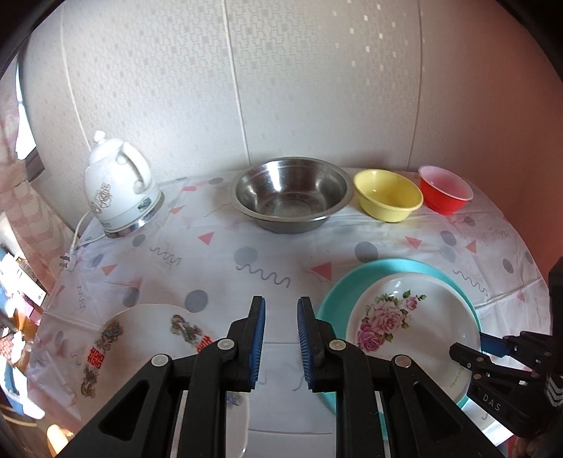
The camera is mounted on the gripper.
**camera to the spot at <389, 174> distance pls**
32.9 cm

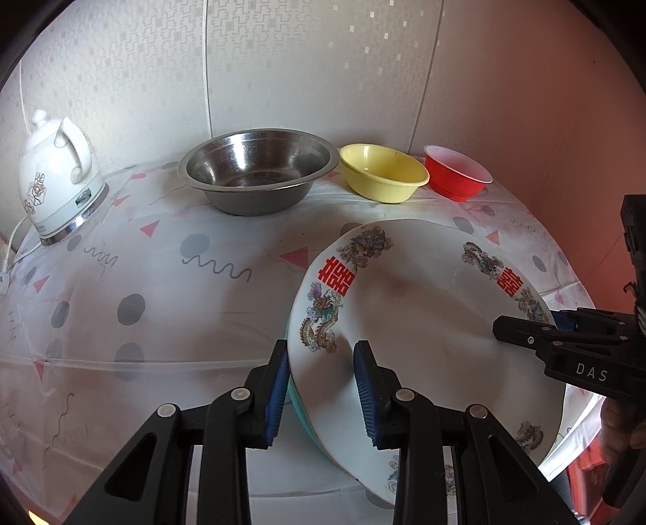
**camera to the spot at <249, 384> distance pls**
8.5 cm

